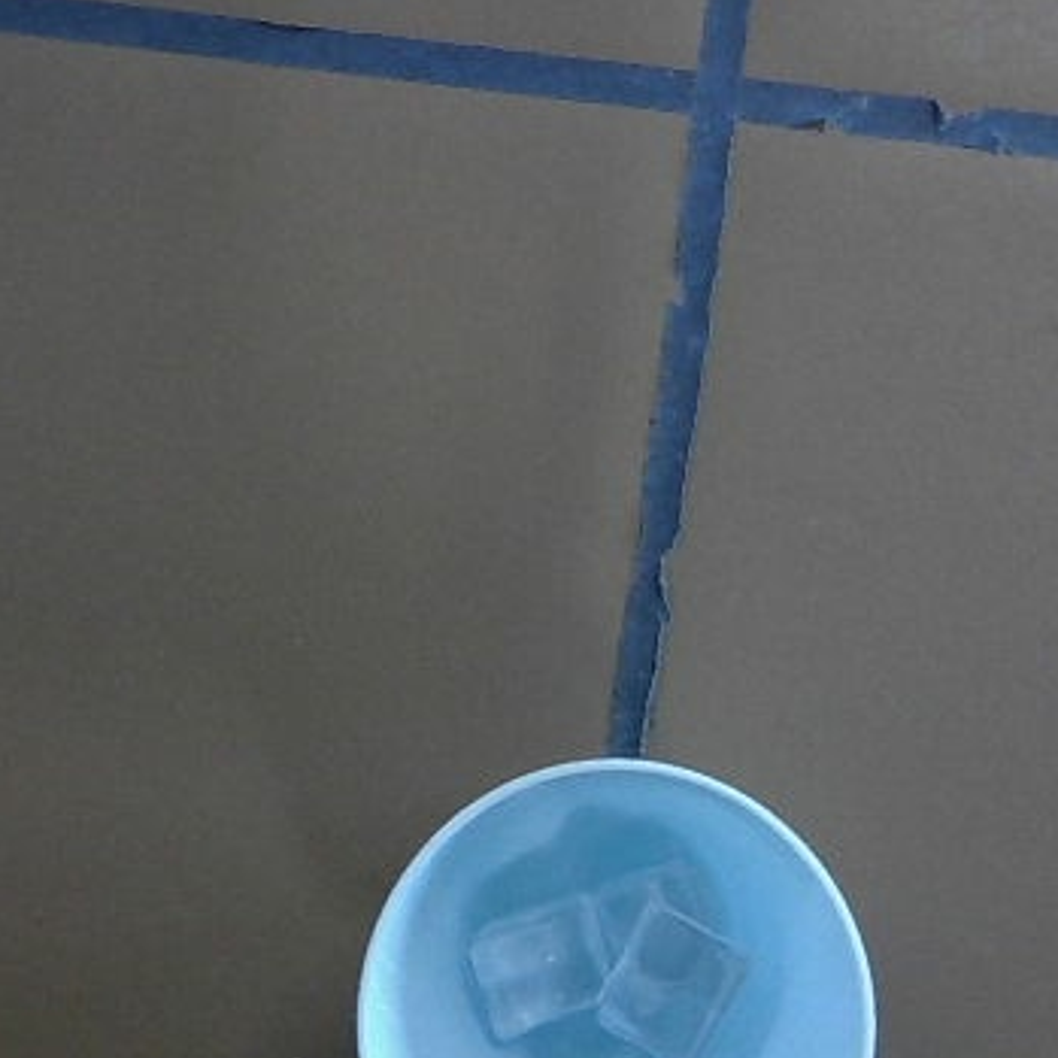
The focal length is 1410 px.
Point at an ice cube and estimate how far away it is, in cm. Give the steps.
Location: (668, 989)
Endpoints: (639, 1043), (703, 930)
Size in pixels = √((703 - 639)² + (1043 - 930)²) = 130 px
Actual size ≈ 2.5 cm
Depth = focal length · actual size / size in pixels = 1410 · 2.5 / 130 = 27.1 cm
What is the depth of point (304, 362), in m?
0.31
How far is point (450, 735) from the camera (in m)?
0.30
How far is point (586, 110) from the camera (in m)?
0.31
